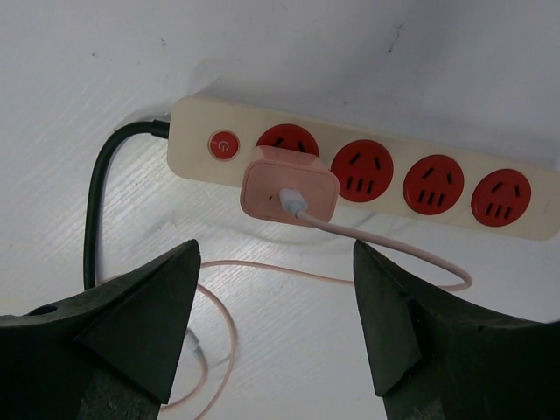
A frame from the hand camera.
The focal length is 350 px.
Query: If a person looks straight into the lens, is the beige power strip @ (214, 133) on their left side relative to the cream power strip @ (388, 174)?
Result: no
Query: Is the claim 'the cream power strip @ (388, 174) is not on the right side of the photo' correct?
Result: no
